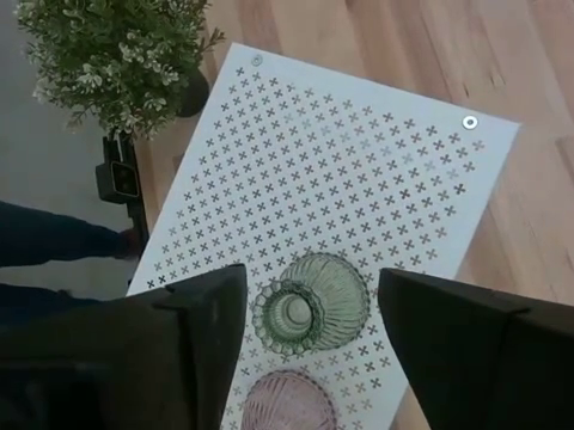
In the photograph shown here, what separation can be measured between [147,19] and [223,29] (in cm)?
20.0

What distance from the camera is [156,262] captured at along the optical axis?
1.056 feet

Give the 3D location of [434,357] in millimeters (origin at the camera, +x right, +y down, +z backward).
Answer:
(32, 31, -84)

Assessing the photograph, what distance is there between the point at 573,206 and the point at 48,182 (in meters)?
1.82

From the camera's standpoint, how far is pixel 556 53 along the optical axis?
1.295 feet

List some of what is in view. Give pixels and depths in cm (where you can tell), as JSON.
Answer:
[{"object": "greenish holder", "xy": [311, 302]}, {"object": "white perforated board", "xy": [301, 190], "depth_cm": 29.5}]

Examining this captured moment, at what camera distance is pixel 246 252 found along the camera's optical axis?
301mm

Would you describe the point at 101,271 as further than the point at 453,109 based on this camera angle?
Yes

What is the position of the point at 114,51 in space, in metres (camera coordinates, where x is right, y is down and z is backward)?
(-0.152, -0.143, -0.335)

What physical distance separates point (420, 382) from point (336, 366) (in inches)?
7.70

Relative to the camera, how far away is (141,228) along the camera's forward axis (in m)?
0.51

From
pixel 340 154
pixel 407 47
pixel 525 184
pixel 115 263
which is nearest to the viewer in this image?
pixel 340 154

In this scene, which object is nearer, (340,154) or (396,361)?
(396,361)

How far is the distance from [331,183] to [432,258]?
3.44 inches

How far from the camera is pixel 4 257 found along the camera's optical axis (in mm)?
846

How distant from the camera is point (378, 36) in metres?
0.45

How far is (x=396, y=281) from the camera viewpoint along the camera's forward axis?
9.9cm

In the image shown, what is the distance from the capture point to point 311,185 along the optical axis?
0.961 feet
